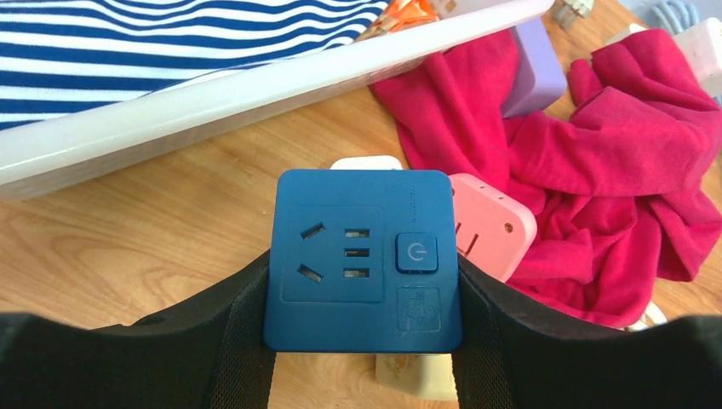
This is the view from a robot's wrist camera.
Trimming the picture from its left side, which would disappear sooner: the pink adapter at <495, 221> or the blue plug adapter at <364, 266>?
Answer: the blue plug adapter
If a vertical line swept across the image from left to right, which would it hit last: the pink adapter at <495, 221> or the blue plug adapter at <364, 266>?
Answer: the pink adapter
